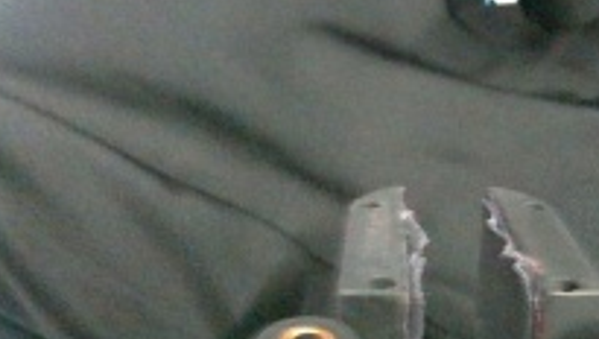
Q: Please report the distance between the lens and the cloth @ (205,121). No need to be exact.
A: About 178mm from the camera.
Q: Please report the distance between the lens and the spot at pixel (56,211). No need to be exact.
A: About 141mm from the camera.
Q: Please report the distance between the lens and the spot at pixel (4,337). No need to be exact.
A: About 131mm from the camera.
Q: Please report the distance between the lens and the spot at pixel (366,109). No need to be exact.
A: About 197mm from the camera.
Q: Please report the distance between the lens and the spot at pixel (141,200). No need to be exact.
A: About 149mm from the camera.
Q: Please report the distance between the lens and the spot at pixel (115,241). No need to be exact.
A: About 142mm from the camera.
